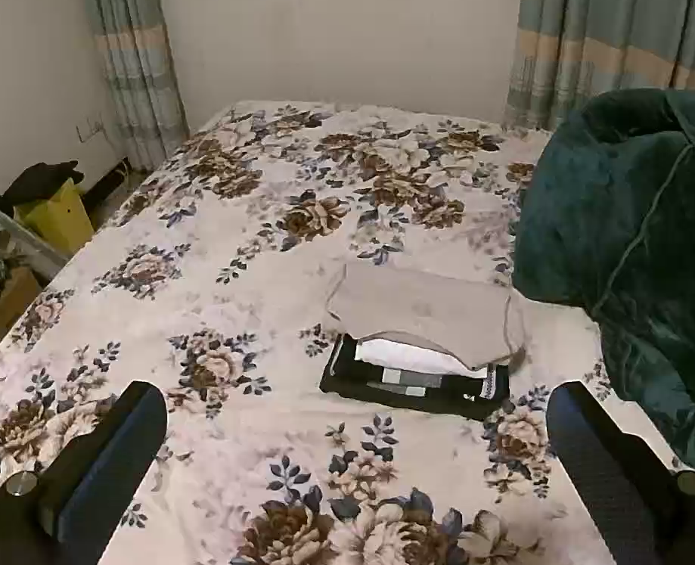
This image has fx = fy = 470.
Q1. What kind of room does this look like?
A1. A bedroom

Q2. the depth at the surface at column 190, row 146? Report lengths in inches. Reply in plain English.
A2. The range from the camera to the surface at column 190, row 146 is 57.8 inches.

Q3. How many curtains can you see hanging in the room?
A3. There are two curtains.

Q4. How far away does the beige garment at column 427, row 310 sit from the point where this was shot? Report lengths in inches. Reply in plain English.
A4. The camera sees the beige garment at column 427, row 310 at a depth of 29.7 inches.

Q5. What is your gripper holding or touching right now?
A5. Nothing

